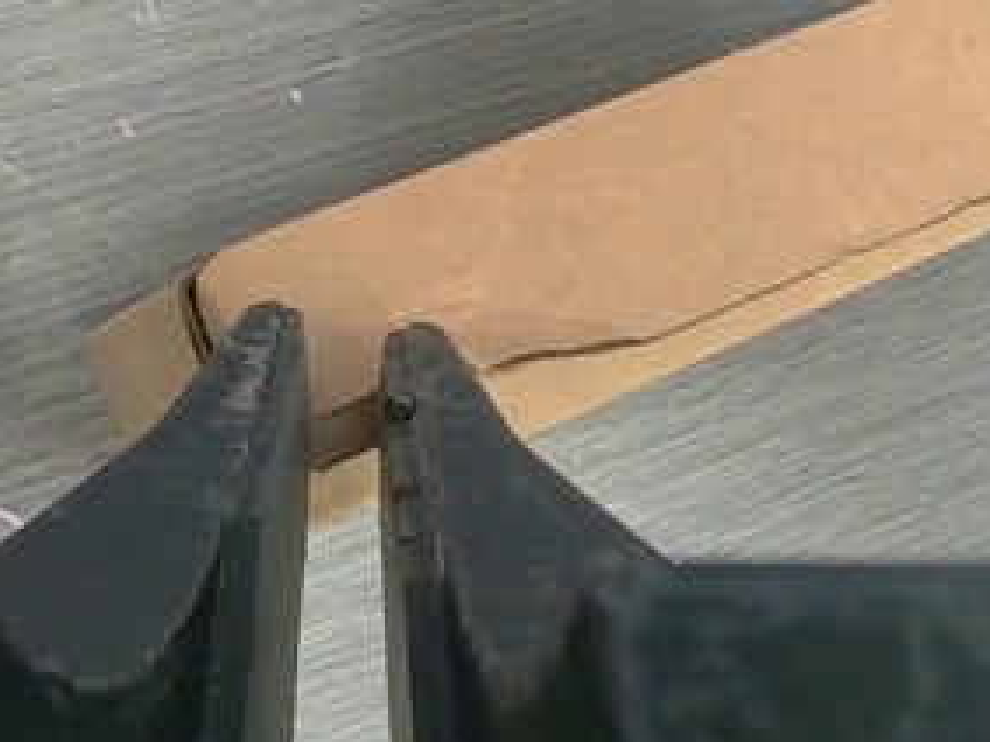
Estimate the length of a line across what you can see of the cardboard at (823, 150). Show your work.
True size ≈ 3.0 cm
Edges: (781, 39), (873, 281)
Size in the image = √((873 - 781)² + (281 - 39)²) = 259 px
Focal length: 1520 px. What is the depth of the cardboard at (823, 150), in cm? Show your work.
Distance from the camera = focal length × true size / size in the image = 1520 × 3.0 / 259 = 17.6 cm
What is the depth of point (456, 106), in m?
0.313
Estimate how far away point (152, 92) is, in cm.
29.7
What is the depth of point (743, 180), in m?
0.172
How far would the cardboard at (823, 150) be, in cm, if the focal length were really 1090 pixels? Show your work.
Distance from the camera = focal length × true size / size in the image = 1090 × 3.0 / 259 = 12.6 cm
